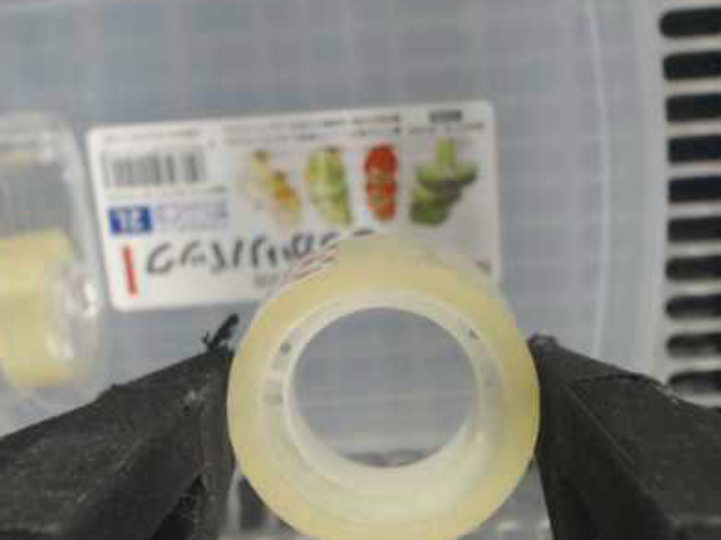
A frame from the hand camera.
the spot at <98, 415> z-depth: 5.1 in
cellophane tape position in the image: <382, 421>
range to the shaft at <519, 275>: not found
